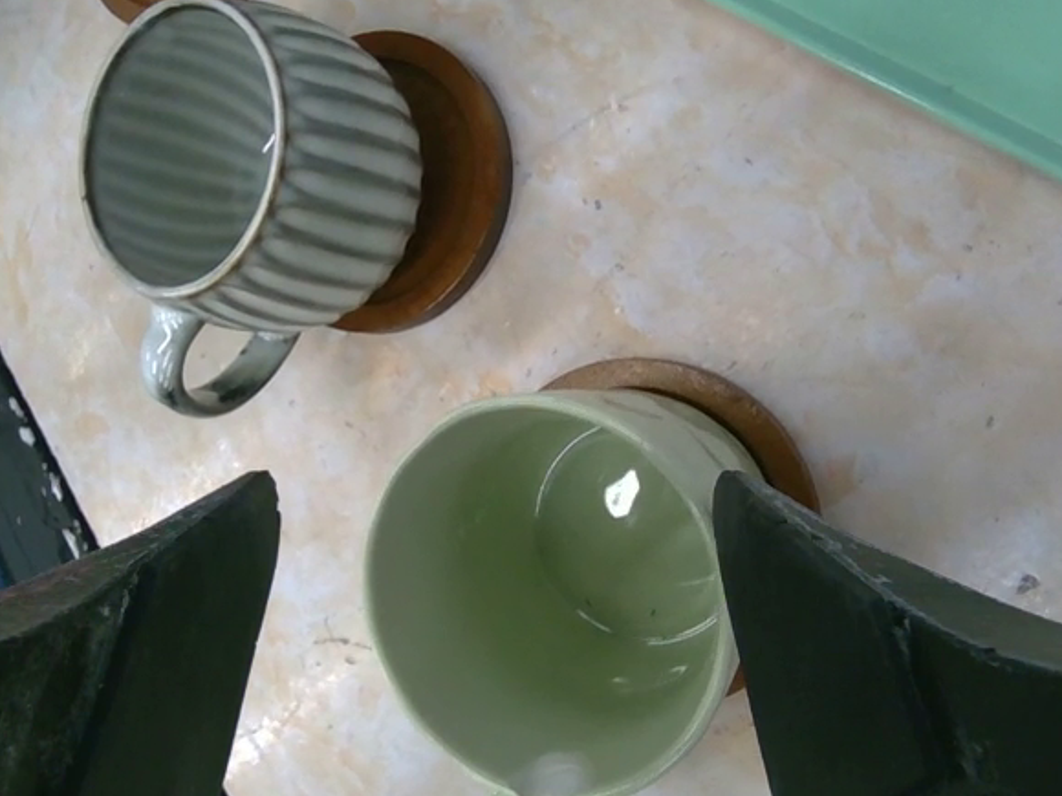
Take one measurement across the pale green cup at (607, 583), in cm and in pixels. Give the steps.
Physical size ≈ 8.0 cm
Edge pixels: (469, 406), (712, 718)
Apparent size = √((712 − 469)² + (718 − 406)²) = 395 px
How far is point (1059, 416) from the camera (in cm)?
20.8
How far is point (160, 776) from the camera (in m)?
0.10
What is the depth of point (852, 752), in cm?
9.1
